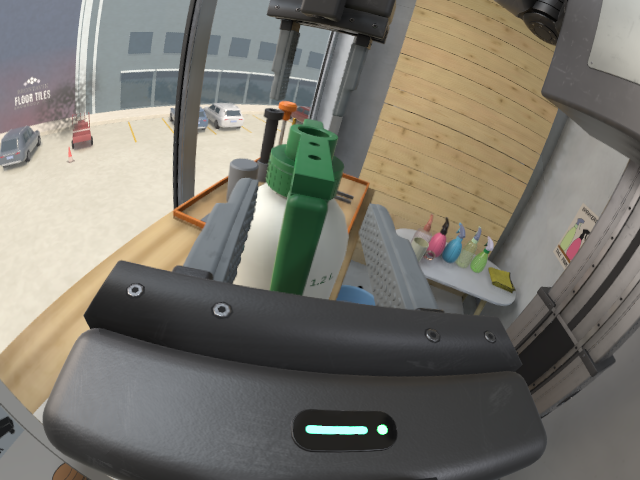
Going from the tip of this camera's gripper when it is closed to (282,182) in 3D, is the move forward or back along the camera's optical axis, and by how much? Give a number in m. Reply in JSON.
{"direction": "forward", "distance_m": 0.079}

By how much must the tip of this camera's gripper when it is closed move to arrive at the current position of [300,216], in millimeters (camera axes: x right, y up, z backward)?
(-6, -4, -8)

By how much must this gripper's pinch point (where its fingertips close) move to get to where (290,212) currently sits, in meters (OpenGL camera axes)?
(-0.012, -0.002, -0.007)

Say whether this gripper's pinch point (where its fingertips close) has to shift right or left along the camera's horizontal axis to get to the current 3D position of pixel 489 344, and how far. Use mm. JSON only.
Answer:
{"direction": "right", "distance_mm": 51}

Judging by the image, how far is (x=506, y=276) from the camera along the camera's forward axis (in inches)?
54.66

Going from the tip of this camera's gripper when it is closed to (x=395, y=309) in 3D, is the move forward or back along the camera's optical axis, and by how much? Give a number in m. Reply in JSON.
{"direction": "back", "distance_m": 0.081}

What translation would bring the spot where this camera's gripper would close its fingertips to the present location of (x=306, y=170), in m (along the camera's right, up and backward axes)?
(-0.003, 0.021, -0.005)

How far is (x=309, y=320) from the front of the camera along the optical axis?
0.203 ft

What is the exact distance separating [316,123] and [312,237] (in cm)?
14.4

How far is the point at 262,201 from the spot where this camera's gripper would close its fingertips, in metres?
0.11

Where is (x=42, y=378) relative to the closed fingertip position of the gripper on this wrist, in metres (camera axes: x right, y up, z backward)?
(-0.290, -0.164, -0.028)

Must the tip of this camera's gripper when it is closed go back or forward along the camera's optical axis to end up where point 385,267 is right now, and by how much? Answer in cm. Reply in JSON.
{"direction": "back", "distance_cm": 3.8}

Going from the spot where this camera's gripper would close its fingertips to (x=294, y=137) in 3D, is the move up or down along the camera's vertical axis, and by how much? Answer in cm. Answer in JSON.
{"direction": "up", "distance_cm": 6.5}

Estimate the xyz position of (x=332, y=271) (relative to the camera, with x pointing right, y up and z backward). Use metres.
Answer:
(0.012, -0.030, -0.271)

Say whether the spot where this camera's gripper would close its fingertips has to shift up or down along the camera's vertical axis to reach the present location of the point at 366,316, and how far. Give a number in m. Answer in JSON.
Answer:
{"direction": "down", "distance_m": 0.035}

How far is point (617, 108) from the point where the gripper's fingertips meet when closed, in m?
0.36

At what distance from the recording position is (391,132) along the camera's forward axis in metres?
1.48

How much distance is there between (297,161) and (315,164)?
11mm

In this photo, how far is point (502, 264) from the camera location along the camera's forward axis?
1.66m

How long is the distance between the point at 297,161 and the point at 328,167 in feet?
0.06
